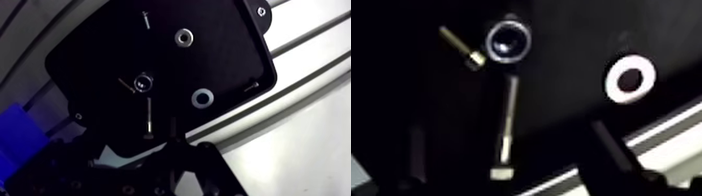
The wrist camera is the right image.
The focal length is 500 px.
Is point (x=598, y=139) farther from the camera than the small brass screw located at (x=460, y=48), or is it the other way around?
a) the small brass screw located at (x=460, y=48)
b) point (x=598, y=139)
a)

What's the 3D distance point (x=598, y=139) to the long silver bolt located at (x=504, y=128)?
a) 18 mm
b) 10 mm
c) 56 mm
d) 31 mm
c)

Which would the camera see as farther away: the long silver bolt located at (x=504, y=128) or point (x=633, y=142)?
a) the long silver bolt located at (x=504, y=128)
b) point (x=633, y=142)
b)

